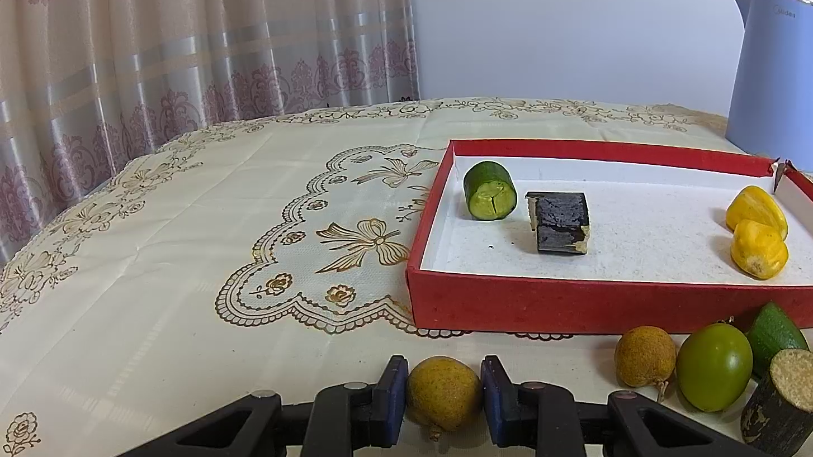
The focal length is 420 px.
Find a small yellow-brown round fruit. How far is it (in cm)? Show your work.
Position in the image: (443, 393)
Opposite edges: (426, 359), (462, 429)
Span in the image = √((462 - 426)² + (429 - 359)²) = 79 px
Actual span ≈ 2.6 cm
Depth = focal length × actual span / span in the image = 420 × 2.6 / 79 = 13.8 cm
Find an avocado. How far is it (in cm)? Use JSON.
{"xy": [778, 336], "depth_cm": 14.0}
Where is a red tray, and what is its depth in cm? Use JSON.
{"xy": [615, 308], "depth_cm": 17.3}
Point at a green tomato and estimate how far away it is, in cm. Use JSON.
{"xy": [714, 367], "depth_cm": 13.3}
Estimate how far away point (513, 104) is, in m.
0.567
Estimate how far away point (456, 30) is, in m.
1.156
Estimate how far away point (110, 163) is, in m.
0.579
